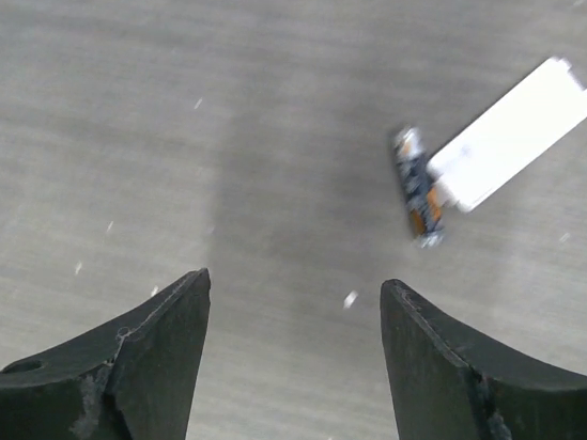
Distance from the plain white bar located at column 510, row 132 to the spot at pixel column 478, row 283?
0.056 m
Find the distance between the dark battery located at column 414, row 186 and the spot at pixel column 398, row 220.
0.014 m
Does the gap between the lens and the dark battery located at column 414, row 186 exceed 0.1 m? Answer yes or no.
yes
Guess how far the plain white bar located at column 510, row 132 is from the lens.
0.164 m
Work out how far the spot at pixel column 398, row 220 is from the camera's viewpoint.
0.175 m
